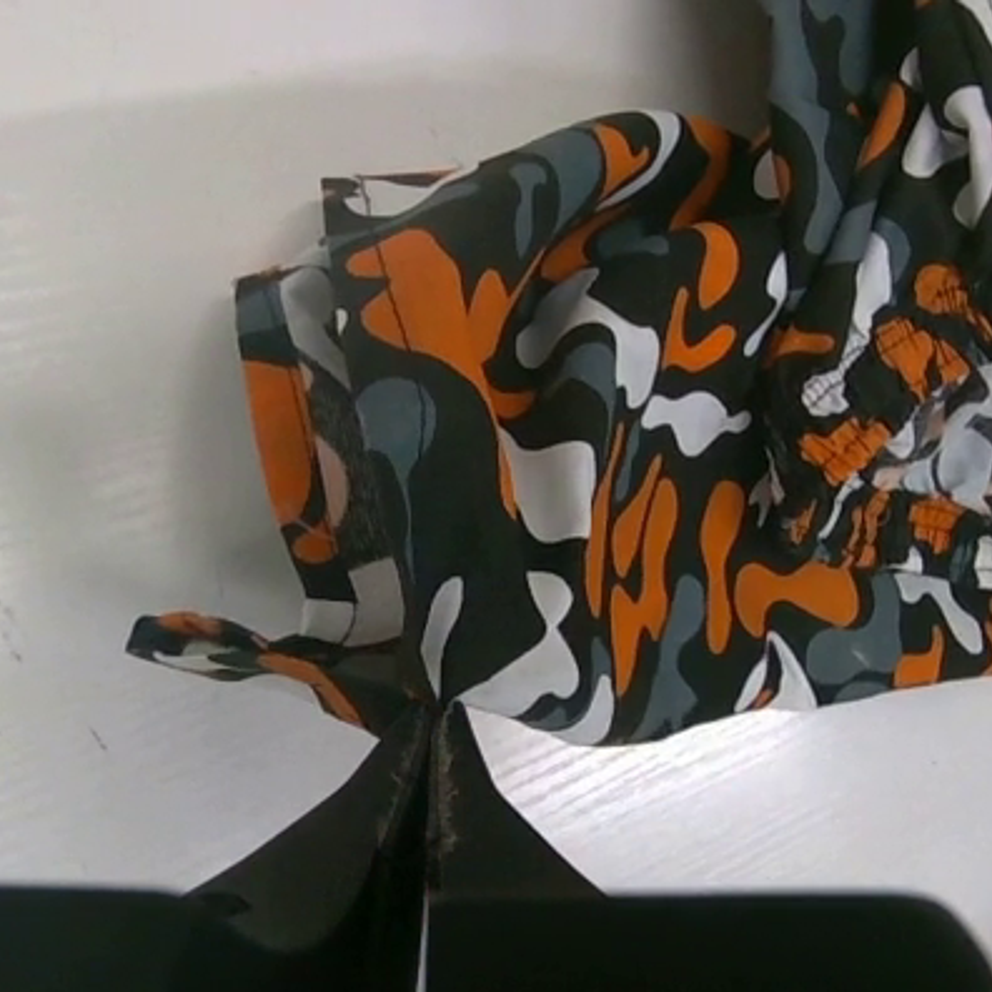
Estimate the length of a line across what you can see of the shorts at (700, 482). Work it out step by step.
True size ≈ 16.8 cm
Edges: (700, 118), (700, 722)
Apparent size = 722 - 118 = 604 px
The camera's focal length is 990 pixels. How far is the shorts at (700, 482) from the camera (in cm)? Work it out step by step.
Distance from the camera = focal length × true size / apparent size = 990 × 16.8 / 604 = 27.5 cm
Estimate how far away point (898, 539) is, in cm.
32.5
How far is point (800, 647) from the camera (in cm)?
32.7
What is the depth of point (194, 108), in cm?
24.8
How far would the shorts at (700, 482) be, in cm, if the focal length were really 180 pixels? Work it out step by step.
Distance from the camera = focal length × true size / apparent size = 180 × 16.8 / 604 = 5.0 cm
